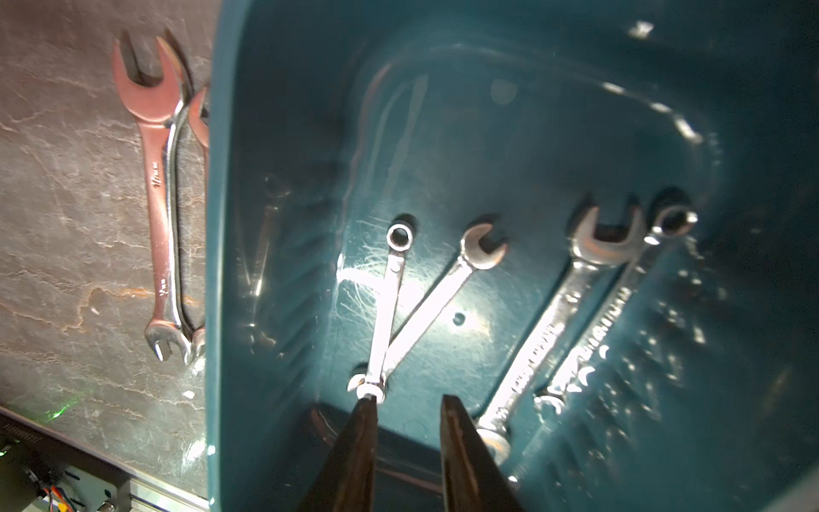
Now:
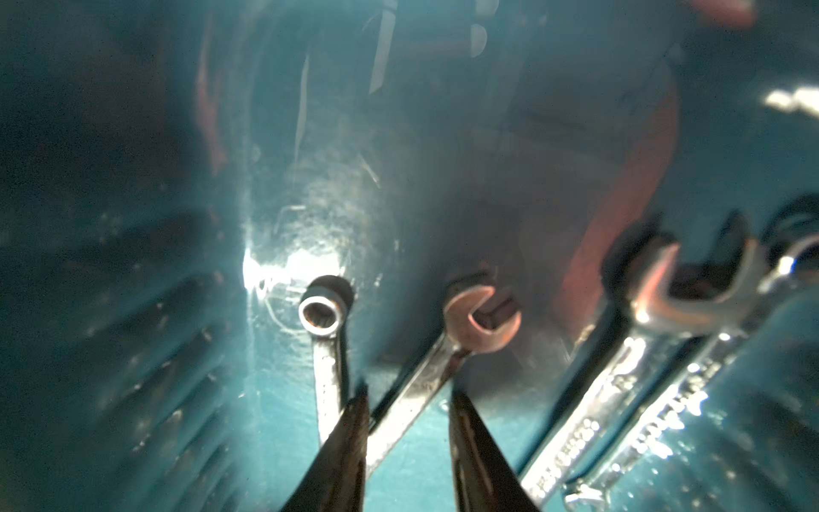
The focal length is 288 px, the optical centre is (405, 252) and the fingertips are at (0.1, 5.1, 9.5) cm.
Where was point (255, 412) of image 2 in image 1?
[332, 306]
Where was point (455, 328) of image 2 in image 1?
[467, 249]
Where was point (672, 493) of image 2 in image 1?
[608, 395]
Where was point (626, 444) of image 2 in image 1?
[576, 352]
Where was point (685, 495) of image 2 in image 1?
[617, 397]
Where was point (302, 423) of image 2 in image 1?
[360, 319]
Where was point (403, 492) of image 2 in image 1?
[419, 390]
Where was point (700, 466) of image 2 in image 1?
[626, 372]
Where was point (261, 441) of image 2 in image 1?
[330, 331]
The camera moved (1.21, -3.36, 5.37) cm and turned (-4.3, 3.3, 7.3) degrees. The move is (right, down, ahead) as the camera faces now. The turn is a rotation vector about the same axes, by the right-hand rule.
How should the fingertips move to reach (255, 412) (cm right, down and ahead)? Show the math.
In image 1: (332, 306)
Lens distortion: small
Without the rotation = (332, 306) rotated by (4.3, -3.3, -7.3) degrees = (321, 294)
Shift in y = 294 - 412 = -118 px
Pixels from centre = 294 - 252 = 42 px
Depth = (focal length * move down - pixels from centre * move ahead) / shift = (288 * (-3.36) - 42 * 5.37) / (-118) = (-967.68 - 225.54) / (-118) = -1193.22 / (-118) = 10.1 cm
Right of the camera: about -5.3 cm
Down from the camera: about 5.3 cm
From the fingertips = (right, down, depth) - fingertips = (-5.3, 5.3, 10.1) - (0.1, 5.1, 9.5) = (-5.4, 0.2, 0.6) cm
Between the fingers? no
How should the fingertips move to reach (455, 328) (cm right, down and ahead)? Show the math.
In image 1: (467, 249)
Lens distortion: small
Without the rotation = (467, 249) rotated by (4.3, -3.3, -7.3) degrees = (448, 221)
Shift in y = 221 - 328 = -107 px
Pixels from centre = 221 - 252 = -31 px
Depth = (focal length * move down - pixels from centre * move ahead) / shift = (288 * (-3.36) - (-31) * 5.37) / (-107) = (-967.68 - (-166.47)) / (-107) = -801.21 / (-107) = 7.5 cm
Right of the camera: about 1.3 cm
Down from the camera: about 1.8 cm
From the fingertips = (right, down, depth) - fingertips = (1.3, 1.8, 7.5) - (0.1, 5.1, 9.5) = (1.2, -3.3, -2.0) cm
Between the fingers? no
